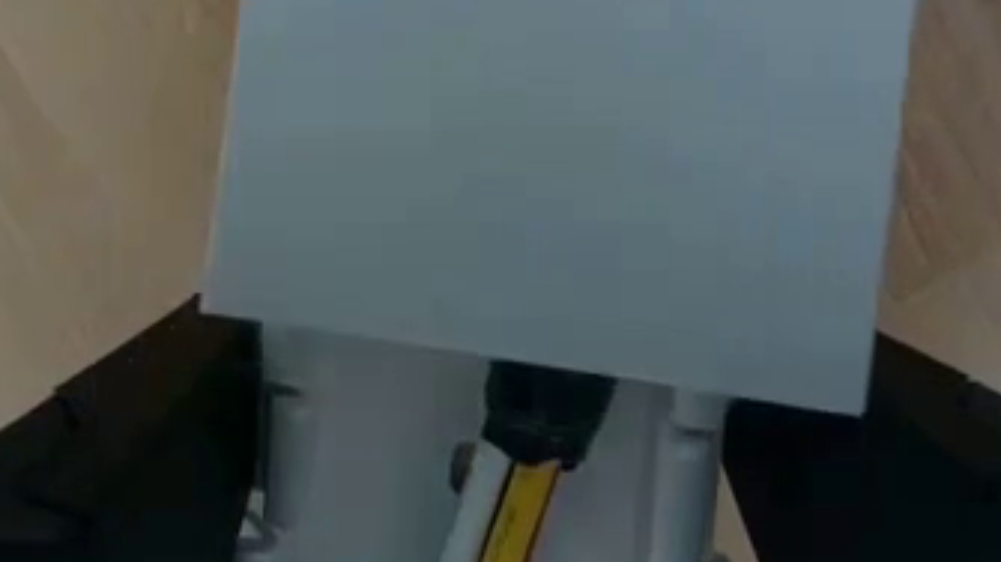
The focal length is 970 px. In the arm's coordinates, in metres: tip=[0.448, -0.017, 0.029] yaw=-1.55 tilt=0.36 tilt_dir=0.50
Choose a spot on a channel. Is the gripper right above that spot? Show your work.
Channel: at (279, 500)
Going straight down, the gripper lands at: (479, 315)
Offset right in the image ≈ -0.018 m
Offset up in the image ≈ -0.015 m
Image right, in the arm's axes = (cos(yaw), sin(yaw)) = (cos(-1.55), sin(-1.55)) = (0.021, -1.000)
Image up, in the arm's axes = (-sin(yaw), cos(yaw)) = (1.000, 0.021)
Move = offset right × image right + offset up × image up = -0.018 × (0.021, -1.000) + (-0.015) × (1.000, 0.021) = (-0.015, 0.018) m
Target = tip + move = (0.448, -0.017) + (-0.015, 0.018) = (0.433, 0.001) m
Distance to move = √((-0.015)² + 0.018²) = 0.023 m
Lined up (within 0.02 m)? 0.023 ≥ 0.02, so no
